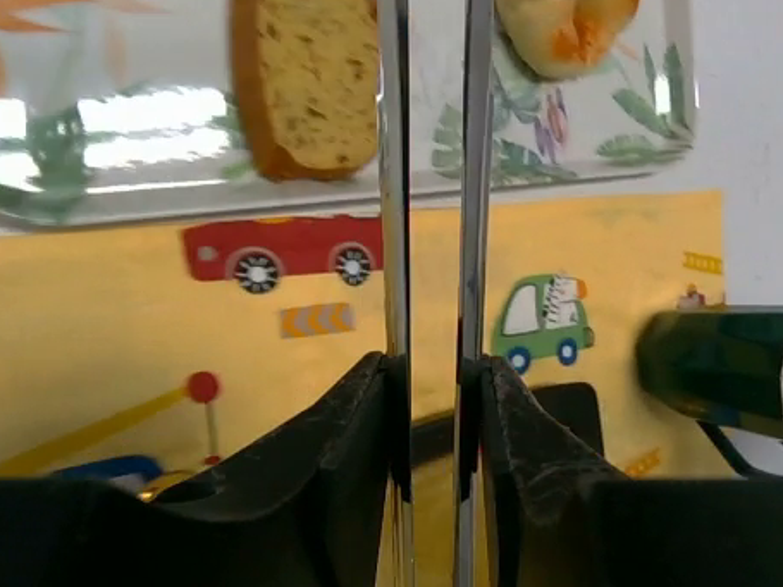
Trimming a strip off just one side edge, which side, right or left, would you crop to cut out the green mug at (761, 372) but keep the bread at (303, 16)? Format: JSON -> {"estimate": "right"}
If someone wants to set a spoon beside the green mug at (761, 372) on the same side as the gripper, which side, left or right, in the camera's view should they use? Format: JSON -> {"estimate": "left"}
